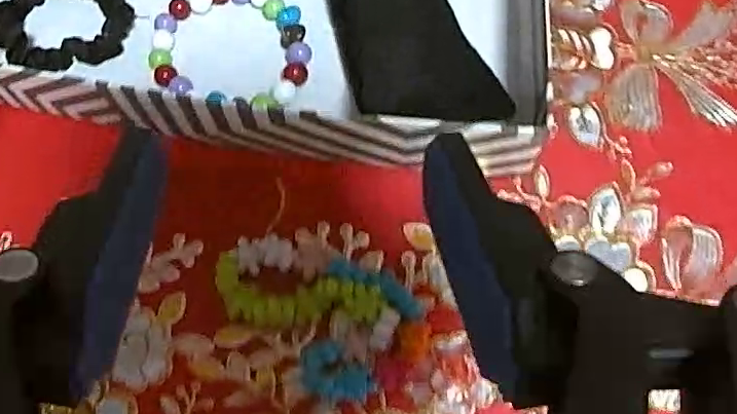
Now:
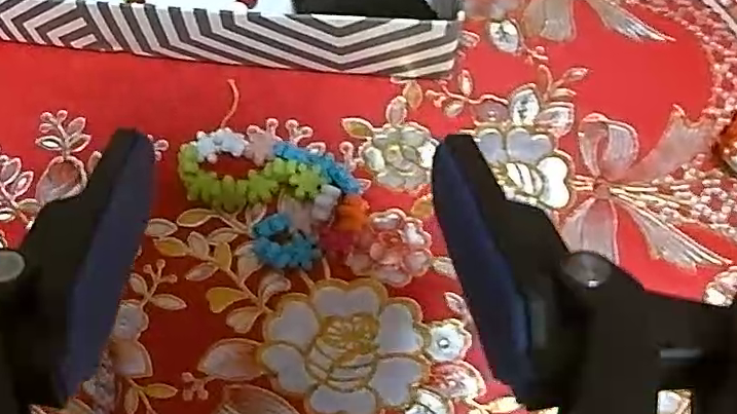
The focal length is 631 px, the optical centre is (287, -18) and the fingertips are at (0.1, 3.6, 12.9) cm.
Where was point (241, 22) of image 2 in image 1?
[292, 119]
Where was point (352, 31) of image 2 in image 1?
[423, 134]
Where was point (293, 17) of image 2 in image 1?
[355, 118]
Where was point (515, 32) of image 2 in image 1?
[596, 119]
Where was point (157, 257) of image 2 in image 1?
[192, 379]
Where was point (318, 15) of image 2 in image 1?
[384, 118]
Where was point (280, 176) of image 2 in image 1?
[333, 296]
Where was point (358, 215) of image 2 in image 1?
[420, 341]
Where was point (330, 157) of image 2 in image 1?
[389, 274]
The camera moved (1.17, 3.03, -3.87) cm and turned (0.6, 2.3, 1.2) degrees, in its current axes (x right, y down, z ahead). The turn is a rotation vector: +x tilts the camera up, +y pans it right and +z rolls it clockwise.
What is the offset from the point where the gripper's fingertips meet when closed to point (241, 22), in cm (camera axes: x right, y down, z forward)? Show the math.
Match in image 1: (292, 119)
Lens distortion: small
Without the rotation = (292, 119) rotated by (-0.6, -2.3, -1.2) degrees = (270, 126)
Parallax in y = 126 - 22 = 104 px
Pixels from centre = 126 - (-18) = 144 px
Depth = (focal length * move down - pixels from centre * move ahead) / parallax = (631 * 3.03 - 144 * (-3.87)) / 104 = (1911.93 - (-557.28)) / 104 = 2469.21 / 104 = 23.7 cm
Right of the camera = (x - centre x) * depth / focal length = (241 - 287) * 23.7 / 631 = -1.7 cm
Down from the camera = (y - centre y) * depth / focal length = (22 - (-18)) * 23.7 / 631 = 1.5 cm
Offset = (right, down, depth) - fingertips = (-1.7, 1.5, 23.7) - (0.1, 3.6, 12.9) = (-1.8, -2.1, 10.8) cm
Would the fingertips close on that exact spot? no
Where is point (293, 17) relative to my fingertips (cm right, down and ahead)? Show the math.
Match in image 1: (355, 118)
Lens distortion: small
Without the rotation = (355, 118) rotated by (-0.6, -2.3, -1.2) degrees = (332, 123)
Parallax in y = 123 - 17 = 106 px
Pixels from centre = 123 - (-18) = 141 px
Depth = (focal length * move down - pixels from centre * move ahead) / parallax = (631 * 3.03 - 141 * (-3.87)) / 106 = (1911.93 - (-545.67)) / 106 = 2457.6 / 106 = 23.2 cm
Right of the camera = (x - centre x) * depth / focal length = (293 - 287) * 23.2 / 631 = 0.2 cm
Down from the camera = (y - centre y) * depth / focal length = (17 - (-18)) * 23.2 / 631 = 1.3 cm
Offset = (right, down, depth) - fingertips = (0.2, 1.3, 23.2) - (0.1, 3.6, 12.9) = (0.1, -2.3, 10.3) cm
Would the fingertips close on that exact spot? no
